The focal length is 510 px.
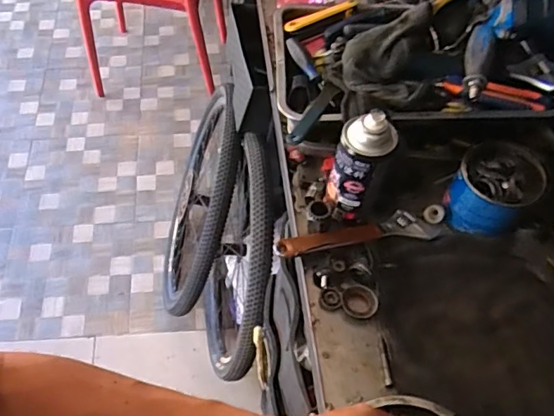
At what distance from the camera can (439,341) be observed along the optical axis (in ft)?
2.082

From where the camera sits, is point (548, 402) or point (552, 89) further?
point (552, 89)

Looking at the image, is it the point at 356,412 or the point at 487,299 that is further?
the point at 487,299

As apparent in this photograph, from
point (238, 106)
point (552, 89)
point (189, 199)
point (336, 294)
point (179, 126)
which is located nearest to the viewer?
point (336, 294)

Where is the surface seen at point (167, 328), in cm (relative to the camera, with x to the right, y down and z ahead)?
(-33.7, 36.7, 153.4)

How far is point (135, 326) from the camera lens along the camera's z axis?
1534 mm

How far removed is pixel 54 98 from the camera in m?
2.026

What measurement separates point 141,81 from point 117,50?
222mm

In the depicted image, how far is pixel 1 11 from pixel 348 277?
2258 mm

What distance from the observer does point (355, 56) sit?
28.60 inches

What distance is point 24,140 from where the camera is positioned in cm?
185.2

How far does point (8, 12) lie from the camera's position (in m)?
2.250

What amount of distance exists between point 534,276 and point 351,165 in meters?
0.287

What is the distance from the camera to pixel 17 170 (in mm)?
1790

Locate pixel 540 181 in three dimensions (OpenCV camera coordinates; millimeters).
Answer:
(327, -32, 673)

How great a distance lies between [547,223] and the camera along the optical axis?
2.434 feet

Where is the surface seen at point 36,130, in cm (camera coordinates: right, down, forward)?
(-91.5, -29.7, 189.6)

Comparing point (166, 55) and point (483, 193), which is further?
point (166, 55)

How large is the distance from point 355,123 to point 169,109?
5.116 ft

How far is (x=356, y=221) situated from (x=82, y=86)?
1727mm

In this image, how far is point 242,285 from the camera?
132.2 centimetres

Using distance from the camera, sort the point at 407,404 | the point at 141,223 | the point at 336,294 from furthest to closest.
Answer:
1. the point at 141,223
2. the point at 336,294
3. the point at 407,404

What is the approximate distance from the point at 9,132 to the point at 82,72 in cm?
43.1
